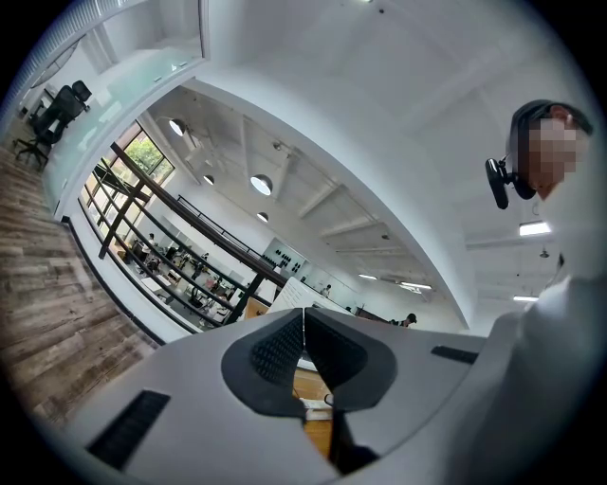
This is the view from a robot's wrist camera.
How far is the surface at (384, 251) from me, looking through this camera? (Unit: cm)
464.9
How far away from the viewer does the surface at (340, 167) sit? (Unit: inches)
50.7
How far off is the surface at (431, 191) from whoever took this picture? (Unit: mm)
1798
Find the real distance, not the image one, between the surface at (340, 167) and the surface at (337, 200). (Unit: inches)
126.1
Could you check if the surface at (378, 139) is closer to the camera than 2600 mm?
Yes.
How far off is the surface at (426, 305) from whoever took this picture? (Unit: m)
4.249
